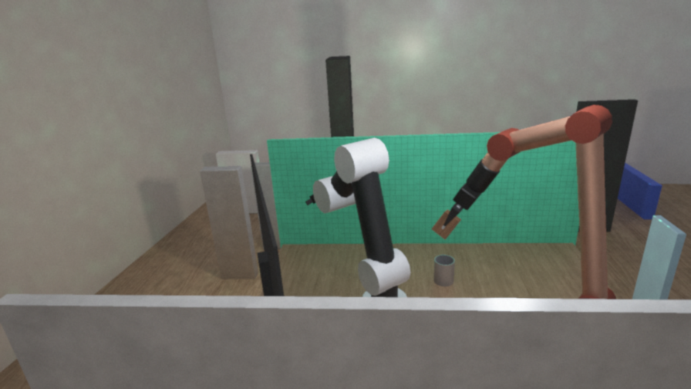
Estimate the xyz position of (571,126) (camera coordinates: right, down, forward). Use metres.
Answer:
(0.474, -0.143, 0.882)

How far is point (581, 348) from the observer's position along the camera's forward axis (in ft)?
1.398

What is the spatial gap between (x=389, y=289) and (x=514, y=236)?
0.648 meters

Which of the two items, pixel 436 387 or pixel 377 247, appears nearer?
pixel 436 387

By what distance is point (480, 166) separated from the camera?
3.606 feet

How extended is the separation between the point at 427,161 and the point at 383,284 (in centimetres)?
53.5

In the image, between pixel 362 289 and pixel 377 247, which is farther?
pixel 362 289

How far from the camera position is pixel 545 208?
156.0 centimetres

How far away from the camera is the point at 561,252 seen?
155.1 centimetres

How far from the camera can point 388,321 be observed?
17.10 inches

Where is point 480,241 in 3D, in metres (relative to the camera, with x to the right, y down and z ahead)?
(0.523, 0.181, 1.637)

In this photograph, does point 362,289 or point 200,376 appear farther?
point 362,289

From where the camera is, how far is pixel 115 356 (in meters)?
0.489

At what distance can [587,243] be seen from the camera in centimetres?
94.5

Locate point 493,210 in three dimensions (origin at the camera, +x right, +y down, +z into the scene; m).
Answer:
(0.558, 0.059, 1.582)

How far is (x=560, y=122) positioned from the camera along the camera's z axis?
3.023 feet

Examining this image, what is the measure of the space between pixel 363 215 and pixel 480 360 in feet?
2.537

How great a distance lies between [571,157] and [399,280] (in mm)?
778

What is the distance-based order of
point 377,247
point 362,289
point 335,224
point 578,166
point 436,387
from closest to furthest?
point 436,387
point 578,166
point 377,247
point 362,289
point 335,224

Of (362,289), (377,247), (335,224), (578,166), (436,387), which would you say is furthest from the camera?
(335,224)

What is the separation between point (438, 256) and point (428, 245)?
233 millimetres

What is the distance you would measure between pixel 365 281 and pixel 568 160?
851mm

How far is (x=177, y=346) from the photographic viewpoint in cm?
47.4
